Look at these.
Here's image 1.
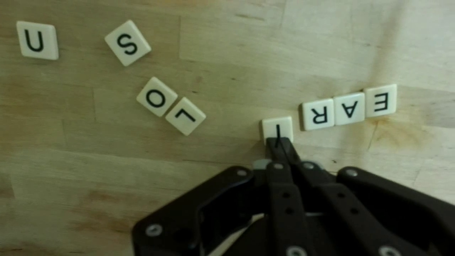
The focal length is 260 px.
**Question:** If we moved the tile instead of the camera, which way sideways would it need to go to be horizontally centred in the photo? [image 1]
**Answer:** right

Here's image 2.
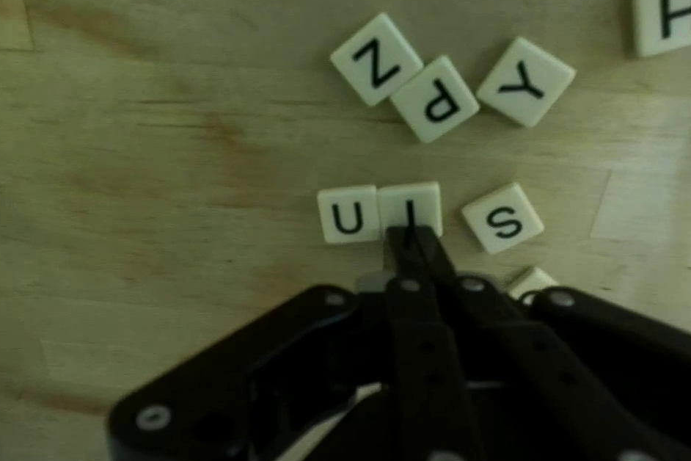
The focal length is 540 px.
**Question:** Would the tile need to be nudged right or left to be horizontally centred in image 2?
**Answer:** left

